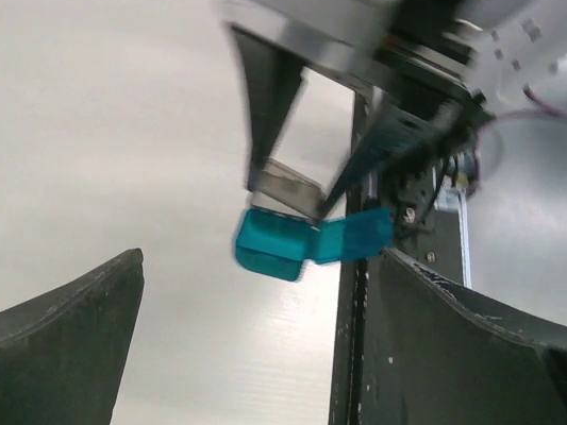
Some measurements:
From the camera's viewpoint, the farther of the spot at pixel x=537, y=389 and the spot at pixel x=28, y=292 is the spot at pixel x=28, y=292.
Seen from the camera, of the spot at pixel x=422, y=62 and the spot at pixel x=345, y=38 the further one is the spot at pixel x=422, y=62.
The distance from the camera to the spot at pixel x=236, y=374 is 0.398 m.
